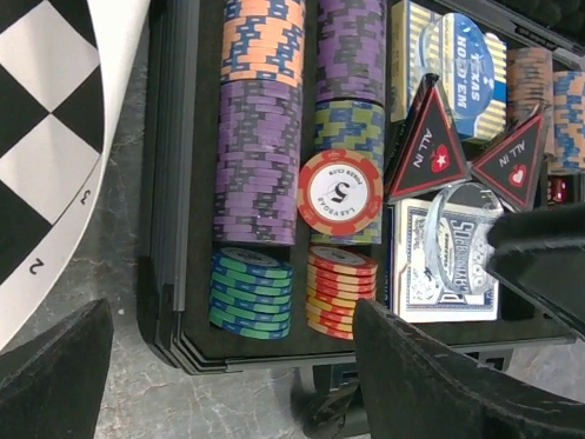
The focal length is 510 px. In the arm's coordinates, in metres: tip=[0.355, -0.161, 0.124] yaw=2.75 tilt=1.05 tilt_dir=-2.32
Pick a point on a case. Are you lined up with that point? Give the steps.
Case: at (554, 7)
Going straight down, the gripper lands at: (113, 302)
Error right in the picture ≈ 0.296 m
Error up in the picture ≈ 0.201 m
Picture right, in the arm's axes = (cos(yaw), sin(yaw)) = (cos(2.75), sin(2.75)) = (-0.924, 0.382)
Picture up, in the arm's axes = (-sin(yaw), cos(yaw)) = (-0.382, -0.924)
Move = error right × picture right + error up × picture up = 0.296 × (-0.924, 0.382) + 0.201 × (-0.382, -0.924) = (-0.350, -0.073) m
Goal = tip + move = (0.355, -0.161) + (-0.350, -0.073) = (0.005, -0.234) m
Distance to move = √((-0.350)² + (-0.073)²) = 0.358 m
Lined up (within 0.02 m)? 0.358 ≥ 0.02, so no
